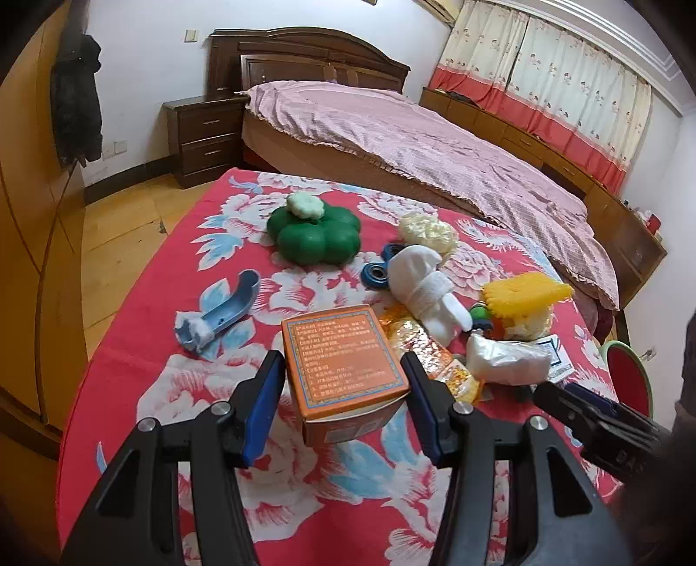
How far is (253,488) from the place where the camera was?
11.4 centimetres

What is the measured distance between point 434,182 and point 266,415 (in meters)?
0.833

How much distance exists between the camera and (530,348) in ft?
0.544

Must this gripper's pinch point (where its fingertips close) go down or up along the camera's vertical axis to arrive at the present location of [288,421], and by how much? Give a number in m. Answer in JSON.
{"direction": "down", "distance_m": 0.047}

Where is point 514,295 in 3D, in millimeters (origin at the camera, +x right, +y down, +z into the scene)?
(155, 7, 209)

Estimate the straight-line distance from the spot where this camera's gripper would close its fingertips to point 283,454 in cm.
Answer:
7.3

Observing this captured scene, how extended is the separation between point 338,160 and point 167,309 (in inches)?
36.04

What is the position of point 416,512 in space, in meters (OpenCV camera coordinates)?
(0.044, 0.137, 0.117)

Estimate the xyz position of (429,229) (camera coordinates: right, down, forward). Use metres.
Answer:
(0.083, -0.058, 0.252)

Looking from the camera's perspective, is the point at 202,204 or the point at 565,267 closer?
the point at 202,204

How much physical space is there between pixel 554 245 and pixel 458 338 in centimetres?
66.0

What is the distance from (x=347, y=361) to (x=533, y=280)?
22.6 centimetres

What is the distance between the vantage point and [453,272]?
28.6cm

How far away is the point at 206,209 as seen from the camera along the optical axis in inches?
10.99

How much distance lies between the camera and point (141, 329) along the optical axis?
16.2 cm

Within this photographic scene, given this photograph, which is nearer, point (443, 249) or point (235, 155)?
point (443, 249)

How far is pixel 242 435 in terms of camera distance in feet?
0.224

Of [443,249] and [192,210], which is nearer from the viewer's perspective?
[443,249]

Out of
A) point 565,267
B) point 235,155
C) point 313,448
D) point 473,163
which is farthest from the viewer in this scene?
point 235,155

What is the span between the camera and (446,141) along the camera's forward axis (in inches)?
48.04

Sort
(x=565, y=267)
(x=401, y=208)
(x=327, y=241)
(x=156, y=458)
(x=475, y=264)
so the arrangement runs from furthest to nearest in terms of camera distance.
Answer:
1. (x=565, y=267)
2. (x=401, y=208)
3. (x=475, y=264)
4. (x=327, y=241)
5. (x=156, y=458)

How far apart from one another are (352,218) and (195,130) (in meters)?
1.406

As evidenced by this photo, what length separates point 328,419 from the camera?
9.0 cm

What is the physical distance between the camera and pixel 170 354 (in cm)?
15.7

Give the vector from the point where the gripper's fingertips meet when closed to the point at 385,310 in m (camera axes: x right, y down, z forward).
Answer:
(0.034, -0.016, 0.093)

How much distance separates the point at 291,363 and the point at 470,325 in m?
0.155

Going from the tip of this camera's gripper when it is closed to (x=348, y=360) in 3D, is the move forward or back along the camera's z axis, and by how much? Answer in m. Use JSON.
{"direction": "back", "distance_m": 0.026}
